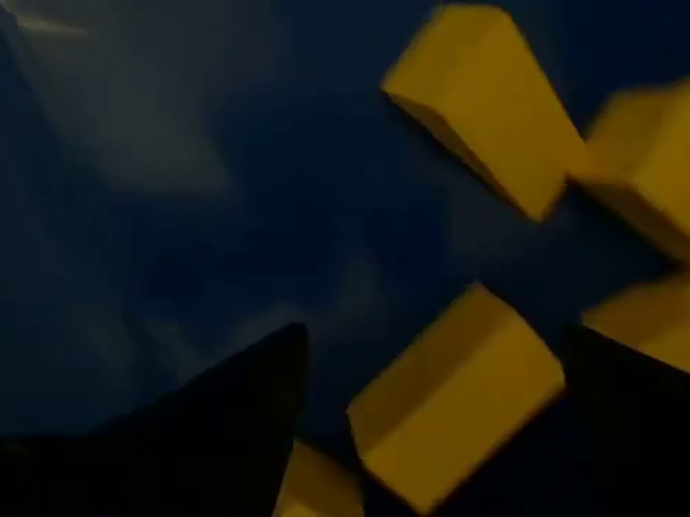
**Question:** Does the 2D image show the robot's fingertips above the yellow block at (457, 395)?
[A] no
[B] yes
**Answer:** B

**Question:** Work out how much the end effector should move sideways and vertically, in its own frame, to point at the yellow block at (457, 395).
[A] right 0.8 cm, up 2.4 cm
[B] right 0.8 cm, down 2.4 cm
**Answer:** B

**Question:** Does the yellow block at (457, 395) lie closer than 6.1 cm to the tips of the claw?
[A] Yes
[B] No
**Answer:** A

